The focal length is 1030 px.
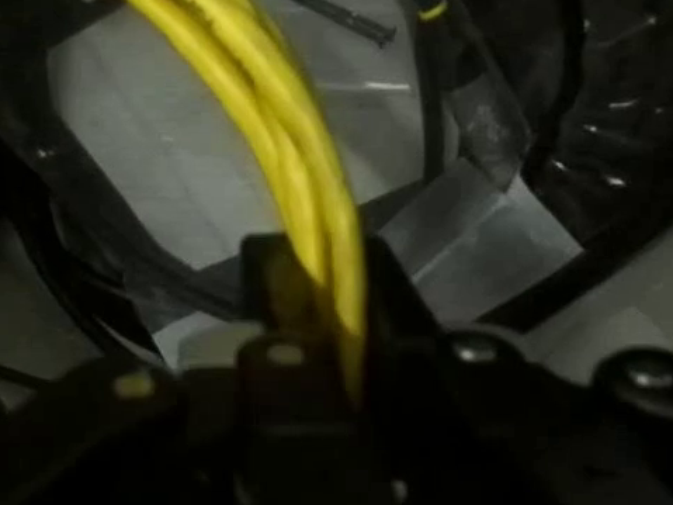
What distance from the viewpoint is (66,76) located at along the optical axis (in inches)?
10.51

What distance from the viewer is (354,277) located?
6.15 inches

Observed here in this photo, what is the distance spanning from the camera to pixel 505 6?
25.4 centimetres

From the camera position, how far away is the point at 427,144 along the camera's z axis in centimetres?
26.6

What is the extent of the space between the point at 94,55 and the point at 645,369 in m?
0.18

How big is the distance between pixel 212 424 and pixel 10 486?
0.095 ft

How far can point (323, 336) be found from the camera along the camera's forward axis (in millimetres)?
148

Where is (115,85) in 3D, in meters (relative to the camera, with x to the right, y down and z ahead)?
(-0.058, -0.044, 0.267)

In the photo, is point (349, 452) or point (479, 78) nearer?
point (349, 452)

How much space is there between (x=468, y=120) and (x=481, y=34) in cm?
2.1

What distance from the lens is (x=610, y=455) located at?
104 millimetres

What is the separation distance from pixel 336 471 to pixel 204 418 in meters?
0.03

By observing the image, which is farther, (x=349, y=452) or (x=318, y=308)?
(x=318, y=308)

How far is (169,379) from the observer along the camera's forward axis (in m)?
0.12

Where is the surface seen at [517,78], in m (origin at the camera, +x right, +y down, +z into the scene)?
(0.042, -0.042, 0.258)

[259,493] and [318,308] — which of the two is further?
[318,308]

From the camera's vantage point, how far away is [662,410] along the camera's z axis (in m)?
0.12

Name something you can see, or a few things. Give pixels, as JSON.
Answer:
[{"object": "yellow cable", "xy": [270, 80]}]
